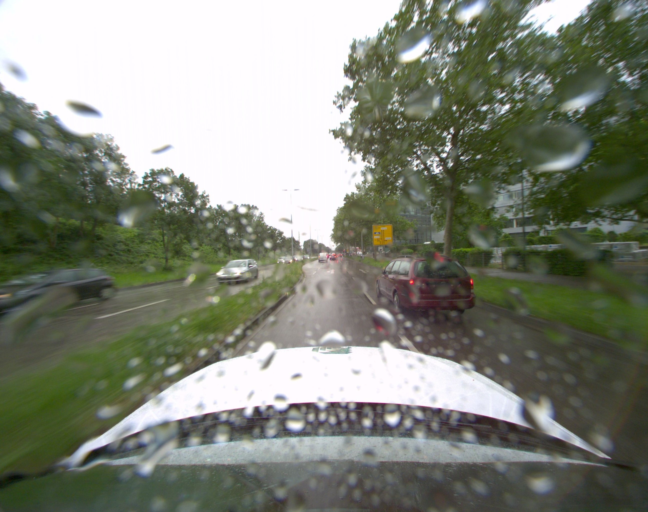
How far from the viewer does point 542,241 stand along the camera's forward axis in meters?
36.7

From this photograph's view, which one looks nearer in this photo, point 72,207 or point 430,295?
point 430,295

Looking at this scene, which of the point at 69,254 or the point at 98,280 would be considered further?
the point at 69,254

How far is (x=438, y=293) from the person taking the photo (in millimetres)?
4991

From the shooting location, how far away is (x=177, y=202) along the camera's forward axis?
22473mm

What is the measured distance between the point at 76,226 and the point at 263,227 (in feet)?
101

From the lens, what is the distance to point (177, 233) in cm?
2203

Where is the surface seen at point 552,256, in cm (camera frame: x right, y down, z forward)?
(1405, 15, 1524)

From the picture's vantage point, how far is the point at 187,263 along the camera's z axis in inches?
1275

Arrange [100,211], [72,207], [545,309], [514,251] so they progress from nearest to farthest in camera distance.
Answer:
[545,309] < [514,251] < [72,207] < [100,211]

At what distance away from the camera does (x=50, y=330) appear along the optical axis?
584 centimetres

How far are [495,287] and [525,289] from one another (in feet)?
3.41

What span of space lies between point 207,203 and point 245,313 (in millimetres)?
25140

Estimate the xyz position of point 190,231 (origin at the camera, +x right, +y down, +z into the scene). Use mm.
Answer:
(-13251, -2178, 23251)

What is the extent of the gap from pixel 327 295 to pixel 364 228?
3118 centimetres

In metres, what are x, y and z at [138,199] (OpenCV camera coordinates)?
(-17.03, -4.90, 21.71)

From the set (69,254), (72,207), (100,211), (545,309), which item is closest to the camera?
(545,309)

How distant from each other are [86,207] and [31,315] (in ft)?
67.9

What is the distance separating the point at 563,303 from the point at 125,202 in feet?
109

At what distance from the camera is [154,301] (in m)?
9.29

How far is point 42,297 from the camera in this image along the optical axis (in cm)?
860

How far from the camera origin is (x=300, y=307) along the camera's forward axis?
7292mm

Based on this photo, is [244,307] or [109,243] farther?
[109,243]
